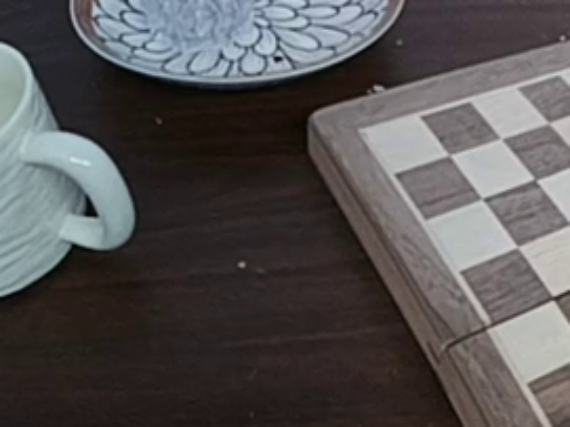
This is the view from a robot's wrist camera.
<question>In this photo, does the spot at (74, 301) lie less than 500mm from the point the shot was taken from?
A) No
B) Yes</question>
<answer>B)</answer>
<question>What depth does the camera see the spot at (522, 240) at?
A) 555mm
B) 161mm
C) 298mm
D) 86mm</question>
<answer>C)</answer>
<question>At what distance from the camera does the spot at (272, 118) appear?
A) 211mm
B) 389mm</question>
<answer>B)</answer>
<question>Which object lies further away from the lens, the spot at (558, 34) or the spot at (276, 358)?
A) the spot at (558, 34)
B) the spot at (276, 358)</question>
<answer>A)</answer>
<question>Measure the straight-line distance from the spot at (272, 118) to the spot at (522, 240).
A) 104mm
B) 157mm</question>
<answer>B)</answer>
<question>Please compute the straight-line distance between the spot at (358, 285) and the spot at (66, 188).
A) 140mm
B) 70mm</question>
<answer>A)</answer>
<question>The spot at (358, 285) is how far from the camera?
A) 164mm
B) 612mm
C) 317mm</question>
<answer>C)</answer>
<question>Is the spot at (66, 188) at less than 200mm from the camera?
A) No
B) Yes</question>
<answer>A)</answer>
